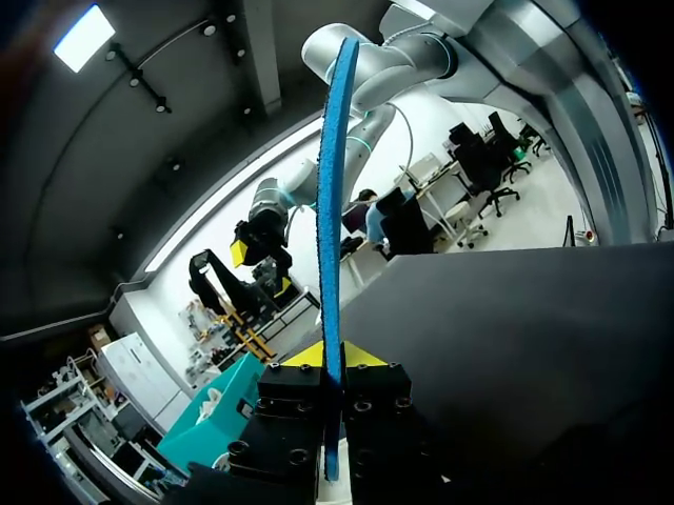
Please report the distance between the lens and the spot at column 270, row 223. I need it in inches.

18.0 inches

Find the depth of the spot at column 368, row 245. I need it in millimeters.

2715 millimeters

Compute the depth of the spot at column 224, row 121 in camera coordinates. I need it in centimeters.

243.8 centimeters

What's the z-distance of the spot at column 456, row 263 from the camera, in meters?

0.501 meters

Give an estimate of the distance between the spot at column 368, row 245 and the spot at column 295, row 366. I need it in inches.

105.2 inches

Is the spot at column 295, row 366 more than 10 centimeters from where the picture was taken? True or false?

false

